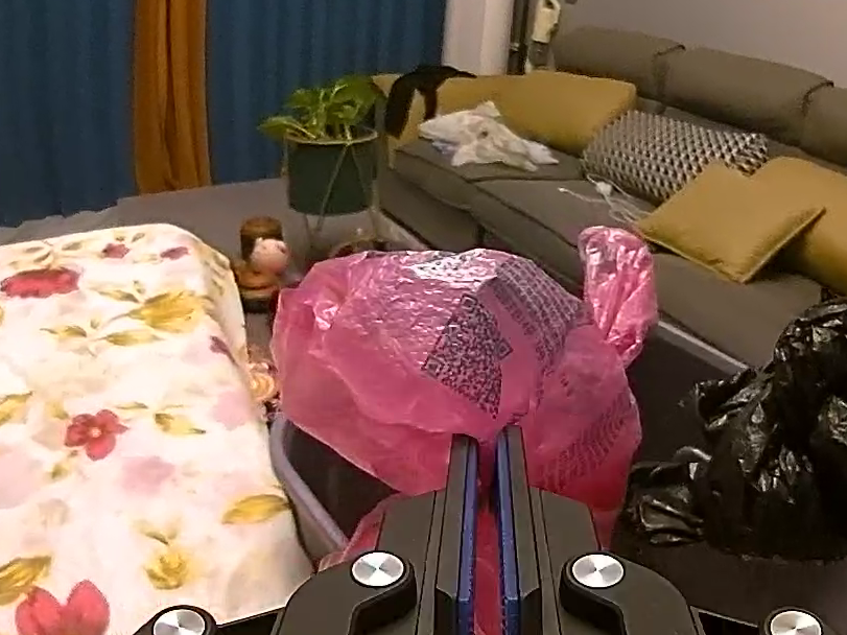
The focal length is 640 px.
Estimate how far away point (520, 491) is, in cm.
10.1
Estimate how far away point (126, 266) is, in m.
0.494
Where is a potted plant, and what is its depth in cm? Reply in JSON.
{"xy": [328, 128], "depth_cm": 128.0}
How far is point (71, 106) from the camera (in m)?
2.399
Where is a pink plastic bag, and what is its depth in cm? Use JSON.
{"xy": [398, 355], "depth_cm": 12.2}
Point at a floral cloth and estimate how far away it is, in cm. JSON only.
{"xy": [108, 468], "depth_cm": 27.5}
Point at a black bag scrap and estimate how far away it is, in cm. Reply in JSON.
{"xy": [798, 468], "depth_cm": 15.2}
